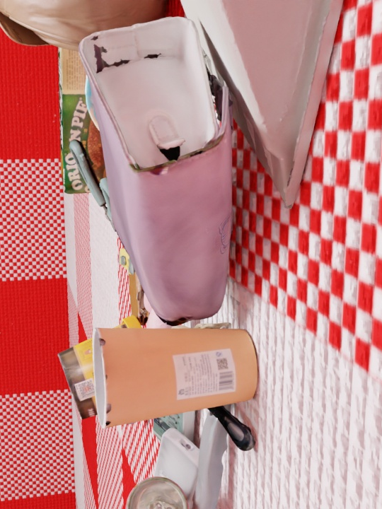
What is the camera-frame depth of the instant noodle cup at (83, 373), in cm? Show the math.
Opposite edges: (62, 367), (141, 325)
Real span across the line of sight ≈ 12.0 cm
Span in pixels = √((141 - 62)² + (367 - 325)²) = 89 px
Focal length ≈ 650 px
Depth = focal length × real span / span in pixels = 650 × 12.0 / 89 = 87.6 cm
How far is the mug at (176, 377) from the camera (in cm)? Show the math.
Opposite edges: (94, 378), (258, 371)
Real span across the line of sight ≈ 13.1 cm
Span in pixels = √((258 - 94)² + (378 - 371)²) = 164 px
Depth = focal length × real span / span in pixels = 650 × 13.1 / 164 = 51.9 cm
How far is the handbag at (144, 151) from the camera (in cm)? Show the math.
Opposite edges: (146, 23), (183, 323)
Real span across the line of sight ≈ 23.0 cm
Span in pixels = √((183 - 146)² + (323 - 23)²) = 302 px
Depth = focal length × real span / span in pixels = 650 × 23.0 / 302 = 49.5 cm
